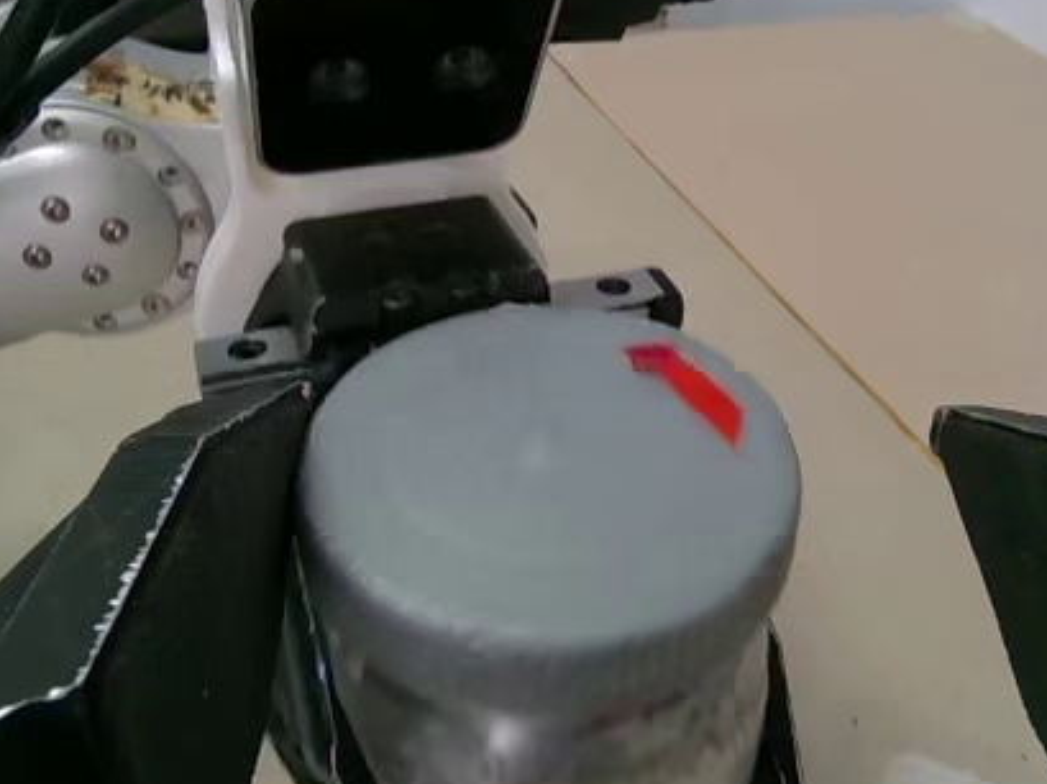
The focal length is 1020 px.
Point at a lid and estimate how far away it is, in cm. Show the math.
Position in the image: (551, 459)
Endpoints: (303, 508), (797, 508)
Apparent span = 797 − 303 = 494 px
Real span ≈ 4.5 cm
Distance = focal length × real span / apparent span = 1020 × 4.5 / 494 = 9.3 cm
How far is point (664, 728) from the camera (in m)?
0.09
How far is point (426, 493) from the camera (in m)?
0.09
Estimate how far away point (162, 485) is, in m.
0.07
